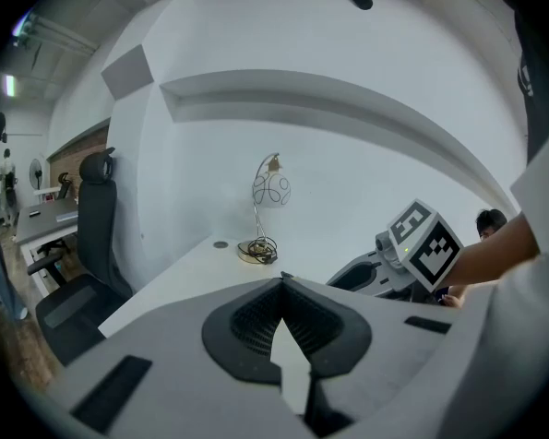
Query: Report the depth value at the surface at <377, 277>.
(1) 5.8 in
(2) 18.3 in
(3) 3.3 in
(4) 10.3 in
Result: (1) 5.8 in
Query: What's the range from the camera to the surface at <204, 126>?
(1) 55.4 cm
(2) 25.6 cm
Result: (1) 55.4 cm
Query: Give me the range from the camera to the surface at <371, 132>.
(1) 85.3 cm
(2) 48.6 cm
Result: (2) 48.6 cm
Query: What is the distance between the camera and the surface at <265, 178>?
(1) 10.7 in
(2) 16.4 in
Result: (2) 16.4 in
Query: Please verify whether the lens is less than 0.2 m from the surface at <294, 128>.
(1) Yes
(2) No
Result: (2) No
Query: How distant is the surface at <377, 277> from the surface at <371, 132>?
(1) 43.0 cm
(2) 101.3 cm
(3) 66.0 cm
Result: (3) 66.0 cm
